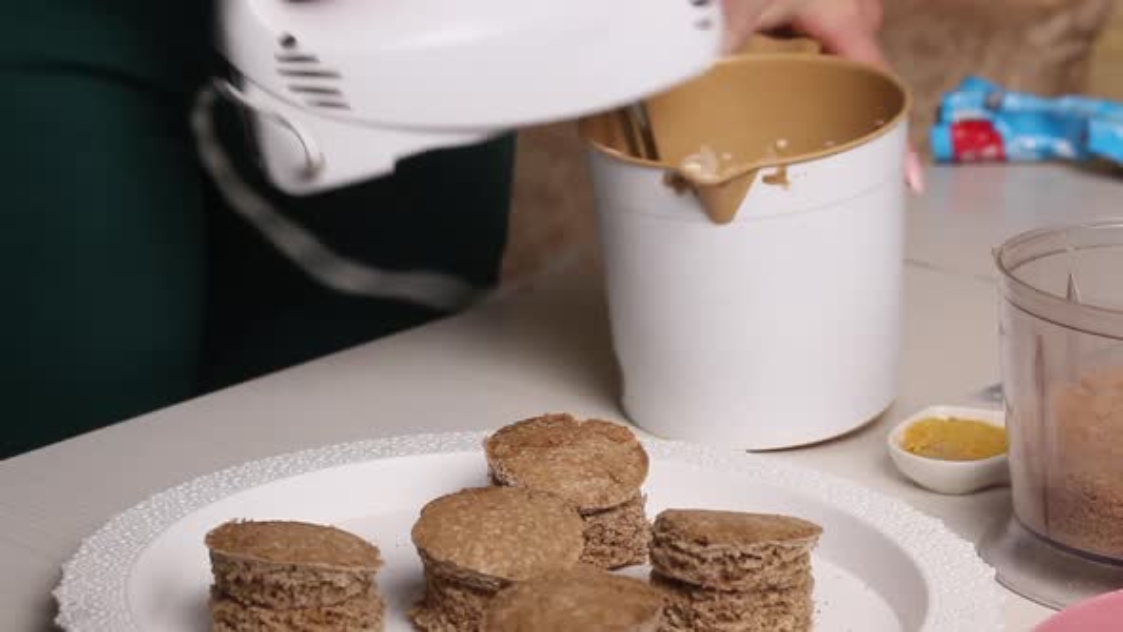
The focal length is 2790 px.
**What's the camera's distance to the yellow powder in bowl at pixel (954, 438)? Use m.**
1.39

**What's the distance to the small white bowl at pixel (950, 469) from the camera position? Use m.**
1.35

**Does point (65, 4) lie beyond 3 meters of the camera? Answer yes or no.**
No

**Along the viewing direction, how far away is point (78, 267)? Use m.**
1.62

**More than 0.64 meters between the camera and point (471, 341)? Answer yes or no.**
Yes

